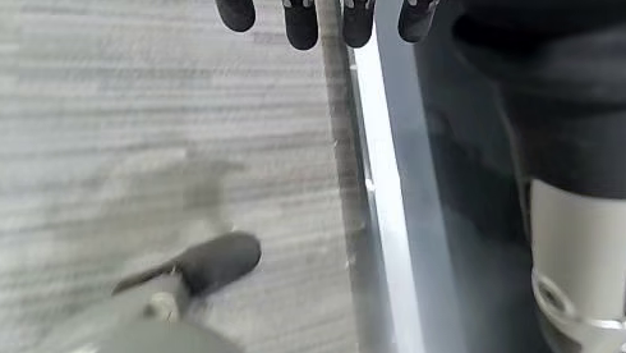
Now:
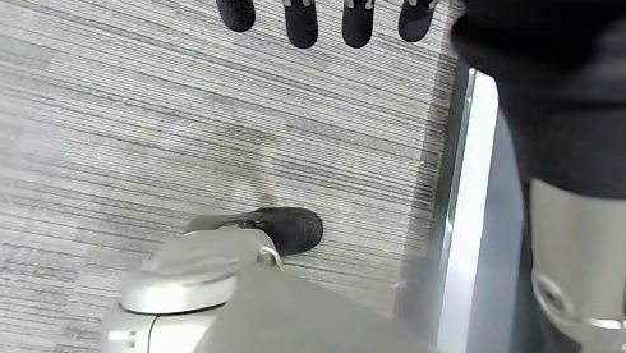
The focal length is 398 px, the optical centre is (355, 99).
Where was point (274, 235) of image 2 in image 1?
[207, 268]
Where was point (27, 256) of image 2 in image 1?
out of view
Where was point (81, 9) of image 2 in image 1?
out of view
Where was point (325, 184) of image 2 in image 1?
[253, 197]
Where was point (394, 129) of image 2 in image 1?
[299, 121]
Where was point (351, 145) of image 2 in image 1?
[262, 150]
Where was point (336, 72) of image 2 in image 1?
[222, 84]
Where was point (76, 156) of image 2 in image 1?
out of view
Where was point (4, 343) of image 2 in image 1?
out of view
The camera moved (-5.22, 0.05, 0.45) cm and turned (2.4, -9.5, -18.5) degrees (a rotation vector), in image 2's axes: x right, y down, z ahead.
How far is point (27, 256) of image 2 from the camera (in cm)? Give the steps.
Match in image 1: out of view, so can't triangulate
Estimated depth ≈ 45.7 cm
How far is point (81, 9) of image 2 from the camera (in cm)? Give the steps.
Match in image 1: out of view, so can't triangulate
Estimated depth ≈ 50.2 cm
